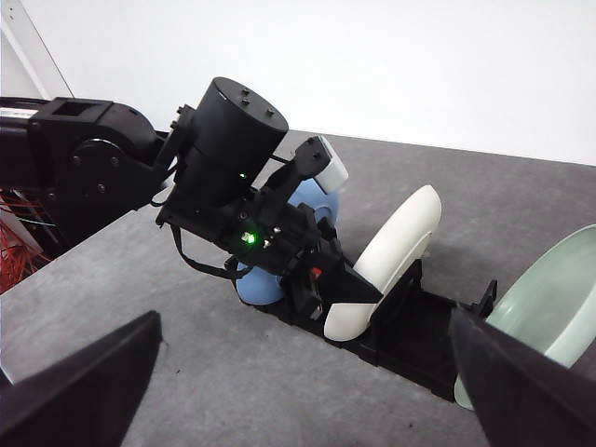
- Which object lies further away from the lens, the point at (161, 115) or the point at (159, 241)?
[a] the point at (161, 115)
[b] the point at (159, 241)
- [a] the point at (161, 115)
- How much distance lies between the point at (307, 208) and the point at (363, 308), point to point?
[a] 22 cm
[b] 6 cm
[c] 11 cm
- [c] 11 cm
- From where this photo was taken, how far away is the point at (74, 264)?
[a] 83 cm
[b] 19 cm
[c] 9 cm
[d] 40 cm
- [a] 83 cm
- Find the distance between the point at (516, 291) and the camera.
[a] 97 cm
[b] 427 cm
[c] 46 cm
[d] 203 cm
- [c] 46 cm
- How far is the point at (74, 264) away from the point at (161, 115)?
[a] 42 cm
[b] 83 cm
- [b] 83 cm
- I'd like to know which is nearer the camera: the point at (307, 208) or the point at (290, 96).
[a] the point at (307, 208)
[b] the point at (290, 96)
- [a] the point at (307, 208)
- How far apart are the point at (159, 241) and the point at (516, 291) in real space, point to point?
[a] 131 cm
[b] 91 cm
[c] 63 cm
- [c] 63 cm
